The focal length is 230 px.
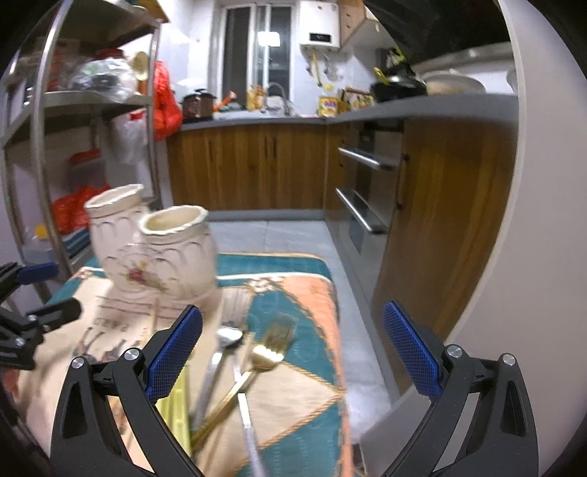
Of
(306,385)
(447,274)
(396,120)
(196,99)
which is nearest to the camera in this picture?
(306,385)

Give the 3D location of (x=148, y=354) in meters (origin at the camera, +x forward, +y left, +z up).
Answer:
(0.064, 0.054, -0.042)

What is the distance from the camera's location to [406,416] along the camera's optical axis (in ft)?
0.91

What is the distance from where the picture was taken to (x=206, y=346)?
0.627 feet

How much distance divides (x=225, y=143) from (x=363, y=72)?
4.276ft

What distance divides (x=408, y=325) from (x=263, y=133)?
1.57 metres

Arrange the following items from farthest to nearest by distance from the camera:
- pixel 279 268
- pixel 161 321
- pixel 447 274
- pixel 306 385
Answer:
pixel 447 274 → pixel 279 268 → pixel 161 321 → pixel 306 385

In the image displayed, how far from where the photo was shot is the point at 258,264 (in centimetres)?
31.3

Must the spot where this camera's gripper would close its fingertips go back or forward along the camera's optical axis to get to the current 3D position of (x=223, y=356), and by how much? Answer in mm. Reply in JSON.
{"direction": "forward", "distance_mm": 54}

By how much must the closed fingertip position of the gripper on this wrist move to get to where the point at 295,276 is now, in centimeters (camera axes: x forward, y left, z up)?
(16.1, -0.1, -0.7)

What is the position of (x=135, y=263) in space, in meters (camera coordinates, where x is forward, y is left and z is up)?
(0.209, 0.178, -0.024)

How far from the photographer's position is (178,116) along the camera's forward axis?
1.20 meters

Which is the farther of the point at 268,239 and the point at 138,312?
the point at 268,239

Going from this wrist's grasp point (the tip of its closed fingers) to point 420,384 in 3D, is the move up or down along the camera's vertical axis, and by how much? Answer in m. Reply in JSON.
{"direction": "down", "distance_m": 0.017}

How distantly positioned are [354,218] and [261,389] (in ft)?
2.94

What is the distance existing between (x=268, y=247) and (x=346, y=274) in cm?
51.8

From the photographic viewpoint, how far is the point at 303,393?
0.500 feet

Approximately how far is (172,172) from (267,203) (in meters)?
0.79

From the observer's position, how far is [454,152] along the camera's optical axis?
0.31 meters

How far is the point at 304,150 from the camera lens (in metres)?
1.49

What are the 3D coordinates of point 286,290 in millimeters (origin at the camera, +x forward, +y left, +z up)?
(268, 9, -58)

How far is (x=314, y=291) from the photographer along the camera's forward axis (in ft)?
0.87

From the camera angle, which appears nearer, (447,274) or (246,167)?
(447,274)

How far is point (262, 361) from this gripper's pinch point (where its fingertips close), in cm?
8.9

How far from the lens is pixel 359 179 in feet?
2.90

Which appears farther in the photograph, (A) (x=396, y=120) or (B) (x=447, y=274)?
(A) (x=396, y=120)

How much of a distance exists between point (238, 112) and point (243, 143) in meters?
0.67
